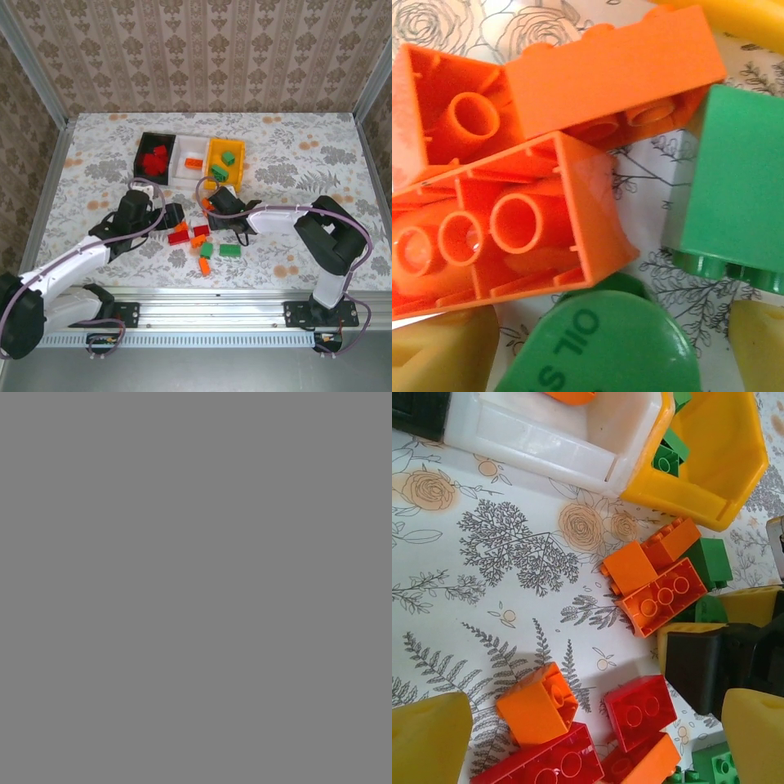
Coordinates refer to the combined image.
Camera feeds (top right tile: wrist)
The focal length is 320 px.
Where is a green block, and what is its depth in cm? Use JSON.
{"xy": [758, 188], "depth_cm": 6.8}
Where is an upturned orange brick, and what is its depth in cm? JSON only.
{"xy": [485, 237], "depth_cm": 7.2}
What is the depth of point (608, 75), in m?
0.072
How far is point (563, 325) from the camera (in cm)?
6.6
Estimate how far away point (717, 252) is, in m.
0.067
